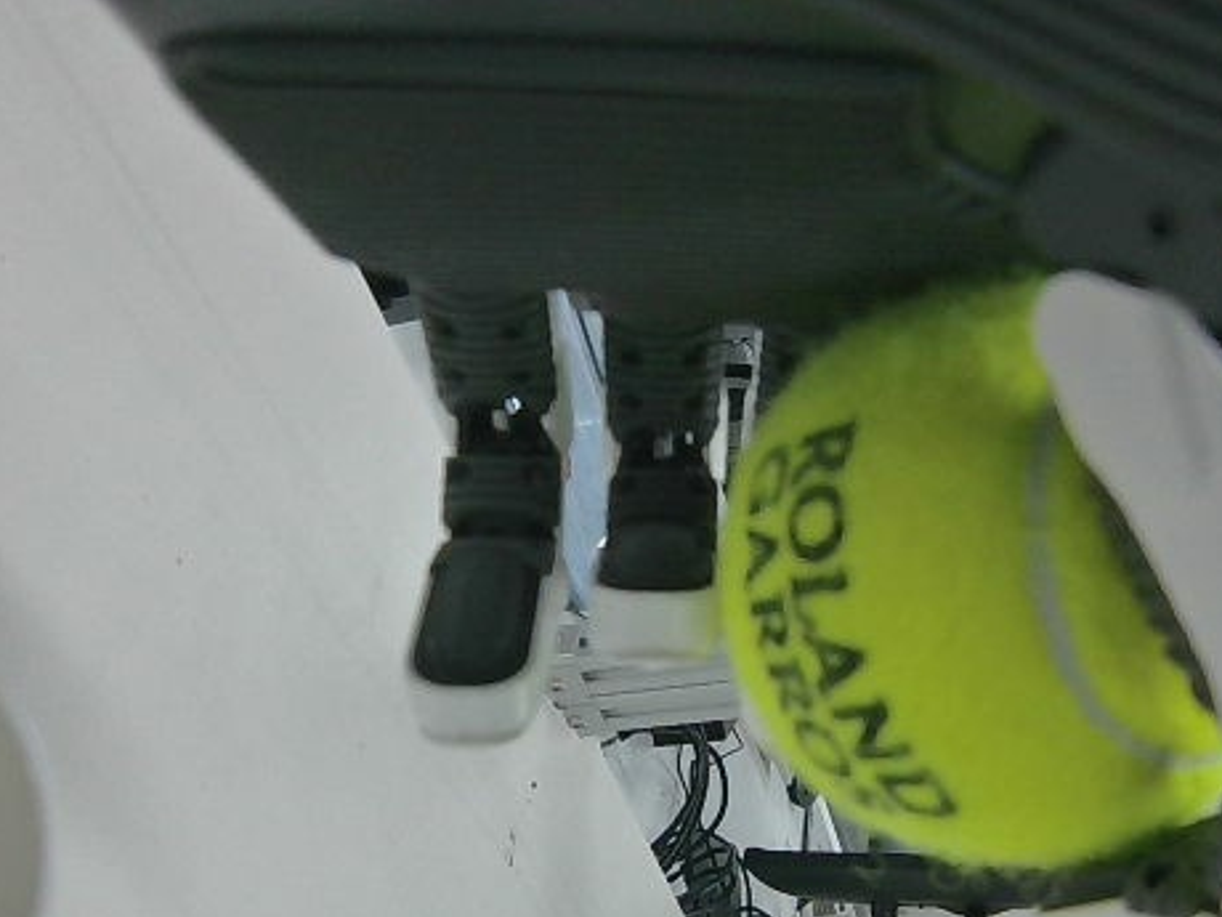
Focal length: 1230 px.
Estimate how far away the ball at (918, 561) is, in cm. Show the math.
True size ≈ 5.6 cm
Endpoints: (829, 347), (1046, 867)
Size in pixels = √((1046 - 829)² + (867 - 347)²) = 563 px
Depth = focal length × true size / size in pixels = 1230 × 5.6 / 563 = 12.2 cm
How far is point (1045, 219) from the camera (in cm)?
8.3
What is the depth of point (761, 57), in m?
0.080
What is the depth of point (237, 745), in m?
0.444
